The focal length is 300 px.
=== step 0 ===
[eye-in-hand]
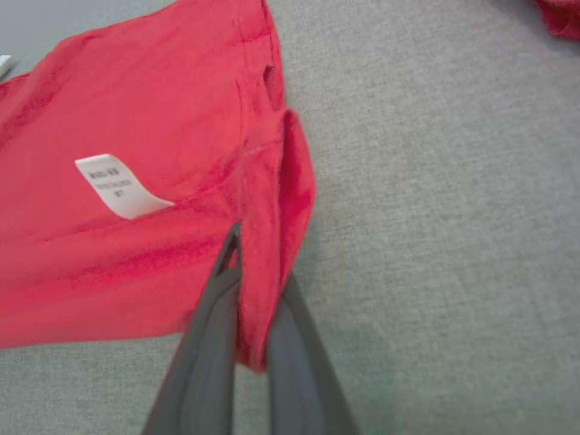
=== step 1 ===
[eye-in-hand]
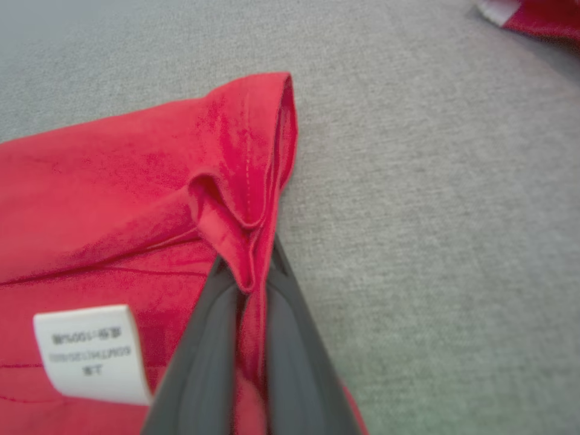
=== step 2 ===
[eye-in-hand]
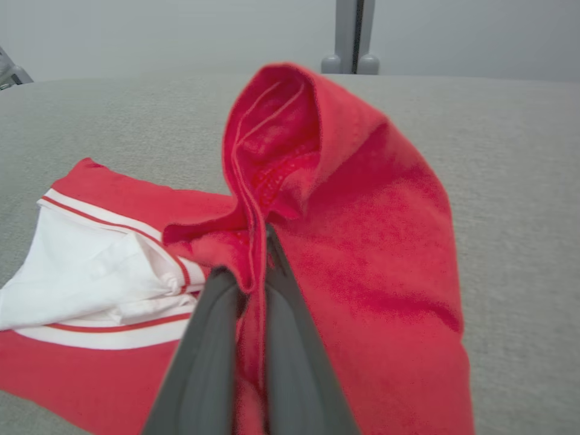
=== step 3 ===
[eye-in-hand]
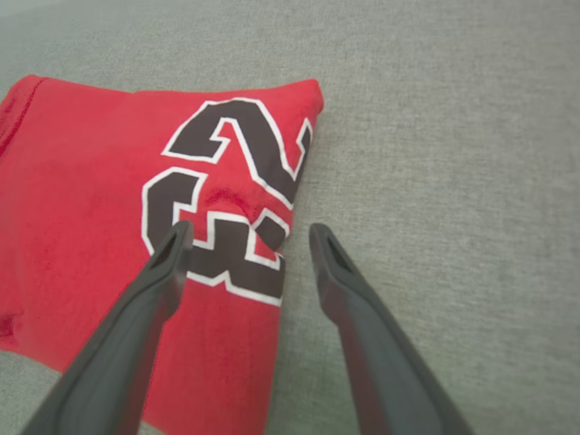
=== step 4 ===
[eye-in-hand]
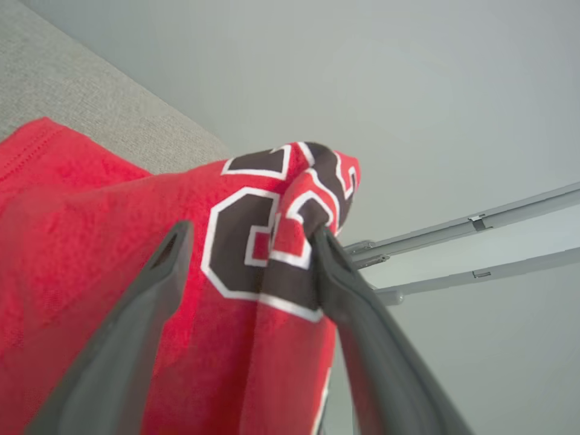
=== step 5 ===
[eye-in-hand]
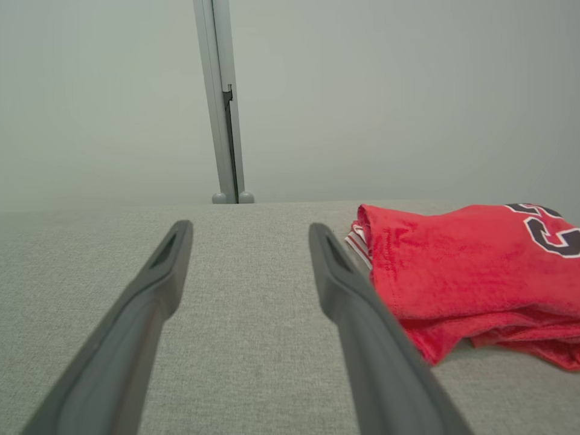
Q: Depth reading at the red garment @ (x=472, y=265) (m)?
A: 0.250 metres
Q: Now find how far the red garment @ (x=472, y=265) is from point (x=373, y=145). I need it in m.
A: 0.487 metres
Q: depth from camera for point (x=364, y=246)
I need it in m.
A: 0.319 metres
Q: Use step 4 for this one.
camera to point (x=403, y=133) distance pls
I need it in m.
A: 0.616 metres
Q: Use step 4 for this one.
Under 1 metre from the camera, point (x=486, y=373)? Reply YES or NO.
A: YES
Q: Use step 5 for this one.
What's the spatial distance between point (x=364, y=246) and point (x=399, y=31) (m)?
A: 0.479 metres
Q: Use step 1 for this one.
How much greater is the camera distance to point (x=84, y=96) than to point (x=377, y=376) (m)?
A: 0.068 metres
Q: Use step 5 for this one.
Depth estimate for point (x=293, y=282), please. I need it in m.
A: 0.297 metres
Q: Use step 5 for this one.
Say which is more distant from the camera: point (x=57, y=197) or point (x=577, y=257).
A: Point (x=57, y=197)
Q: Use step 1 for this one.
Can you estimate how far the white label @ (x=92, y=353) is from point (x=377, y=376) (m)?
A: 0.074 metres
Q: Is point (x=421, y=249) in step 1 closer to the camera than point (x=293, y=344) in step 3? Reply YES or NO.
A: YES
